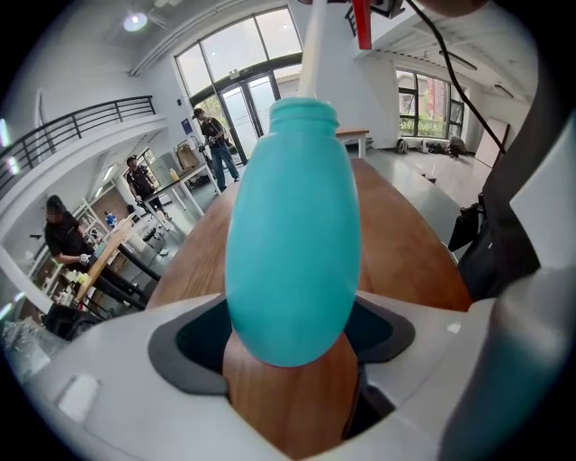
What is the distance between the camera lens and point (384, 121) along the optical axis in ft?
8.67

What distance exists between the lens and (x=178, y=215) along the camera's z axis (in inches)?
104.04

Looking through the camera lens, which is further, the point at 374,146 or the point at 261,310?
the point at 374,146

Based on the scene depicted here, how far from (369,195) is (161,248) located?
280.1cm

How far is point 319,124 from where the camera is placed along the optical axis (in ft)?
0.16

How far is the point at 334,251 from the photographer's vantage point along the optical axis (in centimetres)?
4.9

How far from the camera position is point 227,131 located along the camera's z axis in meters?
3.39

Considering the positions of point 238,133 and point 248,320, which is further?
point 238,133

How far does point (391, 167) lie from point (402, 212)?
2812 mm

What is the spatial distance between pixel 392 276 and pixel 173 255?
2.26 m

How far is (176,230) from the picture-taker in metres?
2.08

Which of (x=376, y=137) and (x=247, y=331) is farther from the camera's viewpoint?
(x=376, y=137)

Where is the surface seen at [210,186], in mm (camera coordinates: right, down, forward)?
(-2186, -1122, 3466)

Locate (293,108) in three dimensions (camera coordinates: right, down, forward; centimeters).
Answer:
(0.3, -4.9, 4.6)

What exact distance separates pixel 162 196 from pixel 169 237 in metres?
3.58

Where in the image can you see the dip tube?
(315,50)

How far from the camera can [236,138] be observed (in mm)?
3541

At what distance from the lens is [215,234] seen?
1.053 feet

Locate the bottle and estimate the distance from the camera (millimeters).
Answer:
(292, 235), 47 millimeters
